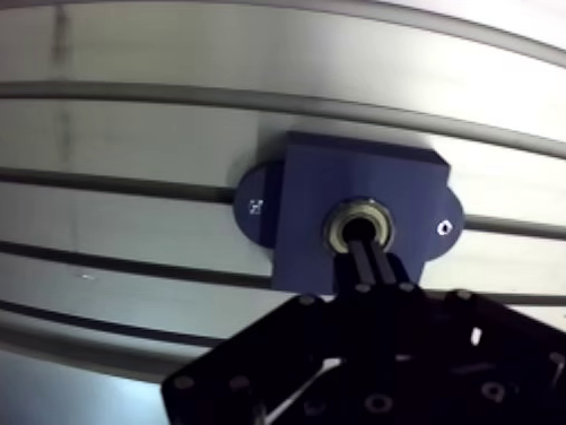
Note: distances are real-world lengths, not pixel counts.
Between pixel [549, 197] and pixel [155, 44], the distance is 0.23 m.
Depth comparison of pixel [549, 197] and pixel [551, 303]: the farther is pixel [551, 303].
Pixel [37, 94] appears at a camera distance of 0.20 m.
